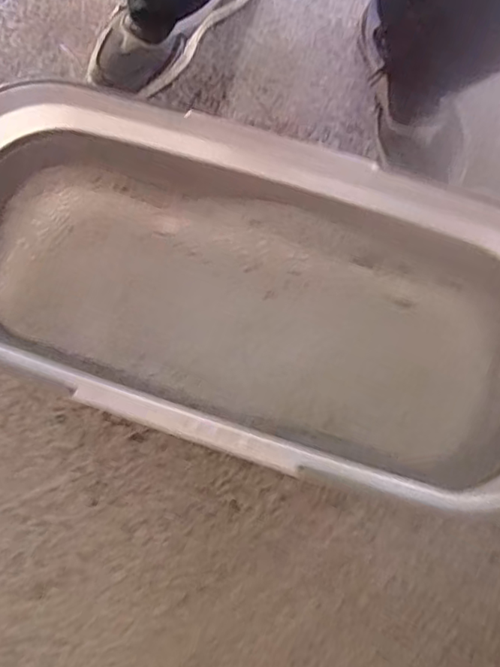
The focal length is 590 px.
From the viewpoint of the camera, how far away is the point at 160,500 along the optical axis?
0.579 metres

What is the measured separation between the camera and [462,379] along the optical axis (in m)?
0.542

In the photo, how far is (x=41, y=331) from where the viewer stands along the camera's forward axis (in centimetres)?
55.9

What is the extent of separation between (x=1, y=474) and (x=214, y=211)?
12.86 inches

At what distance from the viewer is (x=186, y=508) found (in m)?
0.579

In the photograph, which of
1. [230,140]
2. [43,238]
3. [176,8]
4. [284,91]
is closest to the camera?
[230,140]

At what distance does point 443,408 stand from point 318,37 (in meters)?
0.510

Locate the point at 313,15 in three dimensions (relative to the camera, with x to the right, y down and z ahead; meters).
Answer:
(0.085, -0.428, 0.765)

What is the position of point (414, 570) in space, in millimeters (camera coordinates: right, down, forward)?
(153, 218, 576)

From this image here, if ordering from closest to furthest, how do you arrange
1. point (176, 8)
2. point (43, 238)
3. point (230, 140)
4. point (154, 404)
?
point (154, 404), point (230, 140), point (43, 238), point (176, 8)

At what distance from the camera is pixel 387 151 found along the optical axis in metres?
0.671

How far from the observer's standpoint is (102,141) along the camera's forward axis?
57.0cm

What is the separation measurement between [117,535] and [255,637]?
15.4 centimetres

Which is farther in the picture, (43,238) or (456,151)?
(456,151)

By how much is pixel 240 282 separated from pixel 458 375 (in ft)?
0.703

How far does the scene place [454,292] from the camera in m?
0.557

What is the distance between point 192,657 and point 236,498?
13.7 centimetres

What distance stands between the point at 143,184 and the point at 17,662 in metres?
0.448

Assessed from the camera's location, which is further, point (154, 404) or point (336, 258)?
point (336, 258)

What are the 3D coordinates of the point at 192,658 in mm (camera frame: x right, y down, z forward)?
(-51, 283, 546)

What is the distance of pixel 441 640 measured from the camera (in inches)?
22.09

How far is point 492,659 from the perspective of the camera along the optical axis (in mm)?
559
